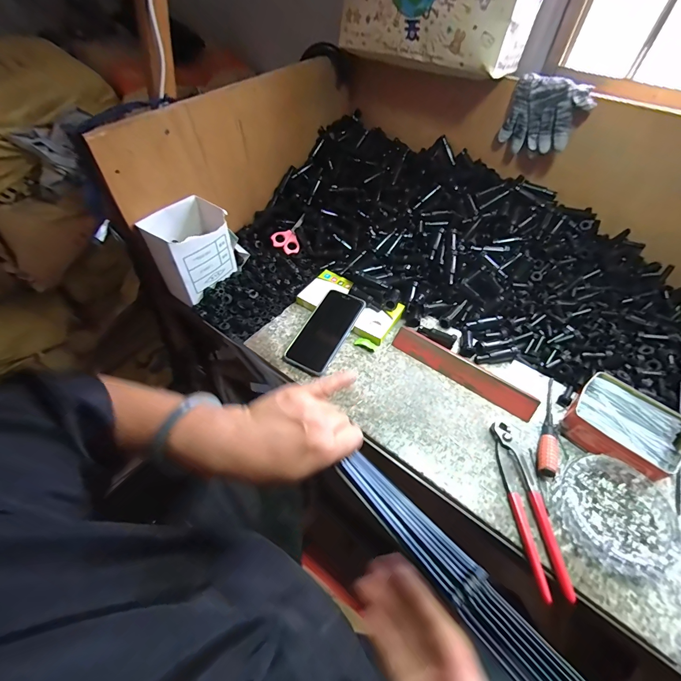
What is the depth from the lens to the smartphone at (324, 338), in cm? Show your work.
Opposite edges: (347, 294), (300, 369)
True size parallel to the image plane ≈ 14.7 cm
Size in the image = √((347 − 300)² + (369 − 294)²) = 89 px
Focal length ≈ 330 px
Depth = focal length × true size ÷ size in the image = 330 × 14.7 ÷ 89 = 54.5 cm
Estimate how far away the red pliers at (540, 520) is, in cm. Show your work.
Opposite edges: (491, 424), (575, 601)
True size parallel to the image plane ≈ 23.9 cm
Size in the image = √((575 − 491)² + (601 − 424)²) = 196 px
Depth = focal length × true size ÷ size in the image = 330 × 23.9 ÷ 196 = 40.2 cm
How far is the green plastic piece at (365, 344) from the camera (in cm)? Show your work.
Opposite edges: (355, 340), (377, 349)
True size parallel to the image plane ≈ 4.0 cm
Size in the image = √((377 − 355)² + (349 − 340)²) = 24 px
Depth = focal length × true size ÷ size in the image = 330 × 4.0 ÷ 24 = 55.0 cm
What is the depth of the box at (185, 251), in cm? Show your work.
Opposite edges: (155, 211), (200, 301)
True size parallel to the image plane ≈ 18.0 cm
Size in the image = √((200 − 155)² + (301 − 211)²) = 101 px
Depth = focal length × true size ÷ size in the image = 330 × 18.0 ÷ 101 = 58.8 cm
